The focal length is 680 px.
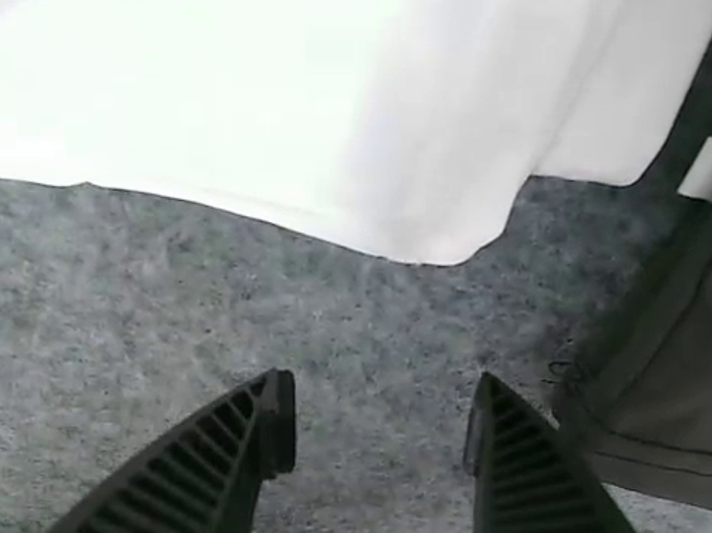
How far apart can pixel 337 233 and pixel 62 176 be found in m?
0.068

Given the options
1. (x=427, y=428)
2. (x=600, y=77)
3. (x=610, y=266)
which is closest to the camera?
(x=600, y=77)

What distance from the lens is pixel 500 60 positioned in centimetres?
14.2

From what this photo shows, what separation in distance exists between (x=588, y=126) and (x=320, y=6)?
0.062m

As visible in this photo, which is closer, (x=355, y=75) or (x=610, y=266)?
(x=355, y=75)

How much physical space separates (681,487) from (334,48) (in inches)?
5.27

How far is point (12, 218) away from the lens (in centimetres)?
17.1

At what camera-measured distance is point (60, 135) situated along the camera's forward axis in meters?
0.157

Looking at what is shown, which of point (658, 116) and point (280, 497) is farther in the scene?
point (280, 497)

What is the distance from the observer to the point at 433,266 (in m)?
0.171

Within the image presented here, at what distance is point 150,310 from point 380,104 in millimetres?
86

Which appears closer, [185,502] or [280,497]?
[185,502]

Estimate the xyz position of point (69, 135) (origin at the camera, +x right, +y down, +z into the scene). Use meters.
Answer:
(-0.066, -0.030, 0.157)

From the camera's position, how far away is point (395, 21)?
139 millimetres

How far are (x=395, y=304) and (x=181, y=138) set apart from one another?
68 millimetres

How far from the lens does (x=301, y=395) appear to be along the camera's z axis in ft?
0.653

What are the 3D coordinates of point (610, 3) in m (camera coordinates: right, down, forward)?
(0.050, -0.051, 0.135)

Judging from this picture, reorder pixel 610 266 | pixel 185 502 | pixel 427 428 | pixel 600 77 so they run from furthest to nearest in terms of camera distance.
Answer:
pixel 427 428
pixel 610 266
pixel 600 77
pixel 185 502

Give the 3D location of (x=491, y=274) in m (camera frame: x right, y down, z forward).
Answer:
(0.034, 0.002, 0.171)

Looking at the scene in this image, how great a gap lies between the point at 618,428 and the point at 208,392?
0.114 m

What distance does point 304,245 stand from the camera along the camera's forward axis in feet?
0.558

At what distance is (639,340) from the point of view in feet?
0.500

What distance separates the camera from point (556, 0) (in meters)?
0.135
